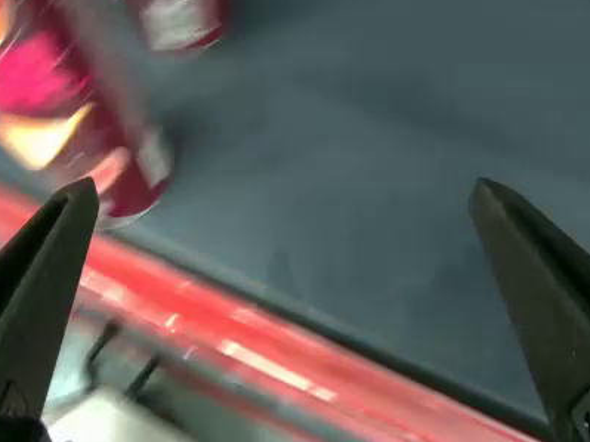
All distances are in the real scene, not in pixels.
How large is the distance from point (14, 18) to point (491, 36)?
0.962 feet

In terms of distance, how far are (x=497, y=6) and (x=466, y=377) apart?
0.813 feet

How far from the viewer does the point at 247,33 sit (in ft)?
1.07

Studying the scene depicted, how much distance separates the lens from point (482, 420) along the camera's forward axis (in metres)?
0.24

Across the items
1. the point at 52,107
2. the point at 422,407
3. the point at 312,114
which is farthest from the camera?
the point at 312,114

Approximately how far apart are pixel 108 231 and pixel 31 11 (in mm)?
148

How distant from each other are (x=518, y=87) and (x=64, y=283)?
0.30m

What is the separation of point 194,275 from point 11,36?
0.497 feet

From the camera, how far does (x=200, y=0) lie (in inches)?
11.56

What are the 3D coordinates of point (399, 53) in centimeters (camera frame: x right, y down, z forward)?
(6.8, -10.9, 32.1)

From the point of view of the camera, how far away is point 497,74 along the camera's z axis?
1.039 feet

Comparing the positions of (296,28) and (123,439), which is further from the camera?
(123,439)

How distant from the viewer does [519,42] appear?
1.075 ft

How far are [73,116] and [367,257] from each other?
0.536 ft

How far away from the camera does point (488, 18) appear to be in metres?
0.34

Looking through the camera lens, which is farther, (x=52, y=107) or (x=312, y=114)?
(x=312, y=114)

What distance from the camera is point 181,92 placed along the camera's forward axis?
1.003 ft

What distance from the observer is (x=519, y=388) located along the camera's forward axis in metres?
0.24

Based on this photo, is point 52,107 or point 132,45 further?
point 132,45

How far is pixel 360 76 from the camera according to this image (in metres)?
0.31

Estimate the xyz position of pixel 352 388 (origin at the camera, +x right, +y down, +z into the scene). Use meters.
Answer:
(0.029, 0.086, 0.253)

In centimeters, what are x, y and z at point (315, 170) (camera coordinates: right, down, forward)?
(1.1, -3.0, 28.6)

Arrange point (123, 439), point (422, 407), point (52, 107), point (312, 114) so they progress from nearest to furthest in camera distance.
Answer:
point (52, 107) → point (422, 407) → point (312, 114) → point (123, 439)
